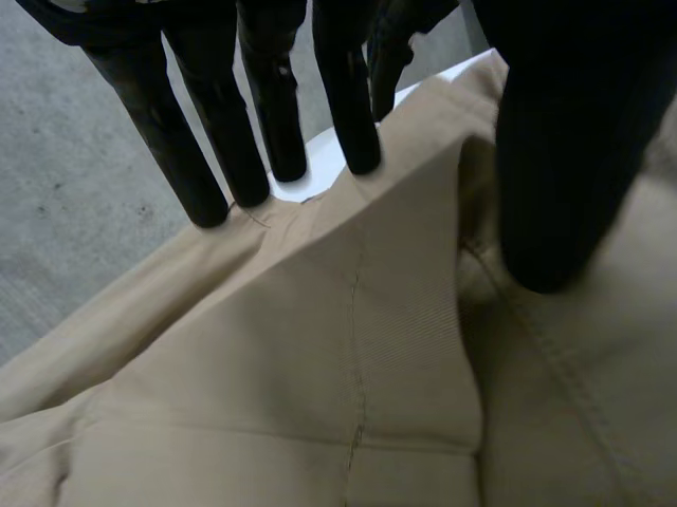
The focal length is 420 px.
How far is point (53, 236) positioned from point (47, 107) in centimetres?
18.4

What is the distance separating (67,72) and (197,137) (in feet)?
0.672

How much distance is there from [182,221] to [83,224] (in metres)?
0.150

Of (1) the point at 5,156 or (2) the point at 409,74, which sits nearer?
(1) the point at 5,156

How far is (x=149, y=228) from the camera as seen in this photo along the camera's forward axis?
66.7 cm

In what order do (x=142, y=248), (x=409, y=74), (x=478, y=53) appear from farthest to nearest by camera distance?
(x=478, y=53) → (x=409, y=74) → (x=142, y=248)

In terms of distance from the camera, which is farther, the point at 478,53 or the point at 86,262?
the point at 478,53

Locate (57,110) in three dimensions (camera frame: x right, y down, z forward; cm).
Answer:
(-40.5, -21.1, 59.1)

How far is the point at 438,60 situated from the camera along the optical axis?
4.396 ft

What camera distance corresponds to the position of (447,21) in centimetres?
140.4

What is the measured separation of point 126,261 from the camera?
63.7 centimetres

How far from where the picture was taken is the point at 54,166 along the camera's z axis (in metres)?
0.582

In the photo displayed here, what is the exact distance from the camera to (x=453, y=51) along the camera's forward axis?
141.3cm

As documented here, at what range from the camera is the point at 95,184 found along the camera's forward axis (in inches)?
24.26

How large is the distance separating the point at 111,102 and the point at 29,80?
0.103 meters

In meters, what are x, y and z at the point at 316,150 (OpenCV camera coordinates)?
(-0.040, -0.187, 0.728)

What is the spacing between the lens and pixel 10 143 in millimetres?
549
